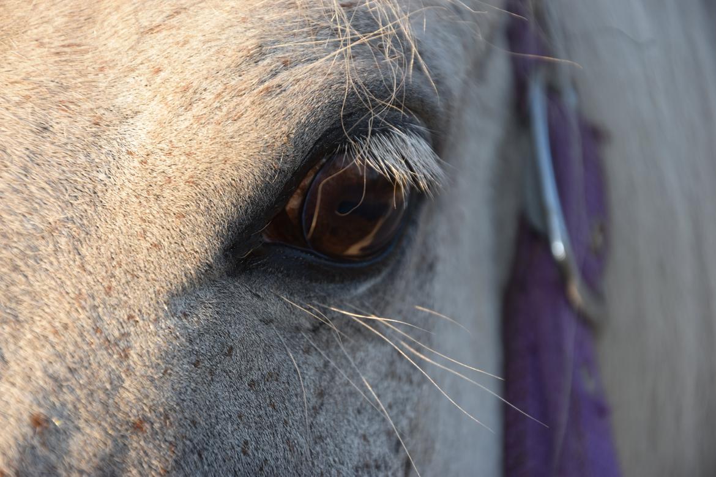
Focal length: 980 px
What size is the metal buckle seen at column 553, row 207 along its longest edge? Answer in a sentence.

That's around 6.8 centimeters.

